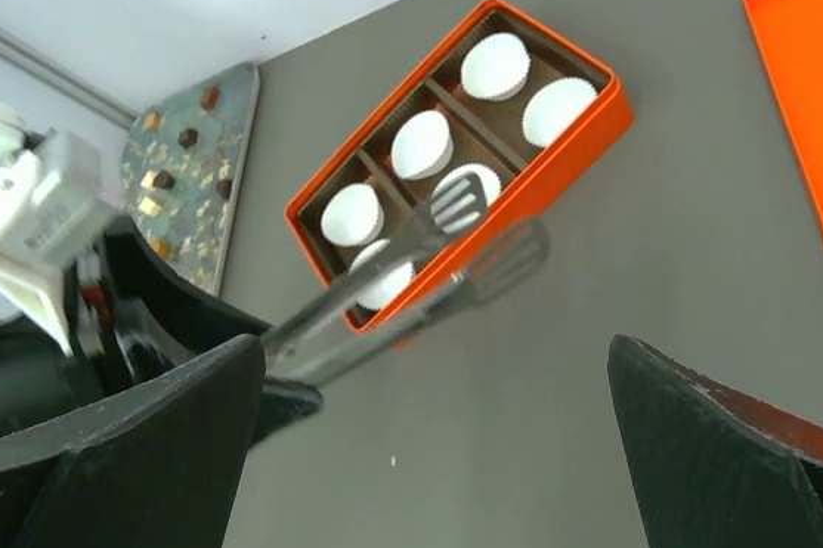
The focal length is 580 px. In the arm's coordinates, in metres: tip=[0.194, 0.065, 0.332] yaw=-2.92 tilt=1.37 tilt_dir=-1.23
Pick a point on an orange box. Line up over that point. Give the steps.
Orange box: pixel (535, 176)
Where the gripper would land: (672, 476)
Offset right in the image ~ -0.062 m
Offset up in the image ~ 0.239 m
Image right, in the arm's axes = (cos(yaw), sin(yaw)) = (cos(-2.92), sin(-2.92)) = (-0.976, -0.220)
Image up, in the arm's axes = (-sin(yaw), cos(yaw)) = (0.220, -0.976)
Move = offset right * image right + offset up * image up = -0.062 * (-0.976, -0.220) + 0.239 * (0.220, -0.976) = (0.113, -0.220) m
New position = tip + move = (0.194, 0.065) + (0.113, -0.220) = (0.307, -0.155) m
Length of the move = sqrt(0.113**2 + (-0.220)**2) = 0.247 m
Lined up already (within 0.02 m)? 0.247 >= 0.02, so no
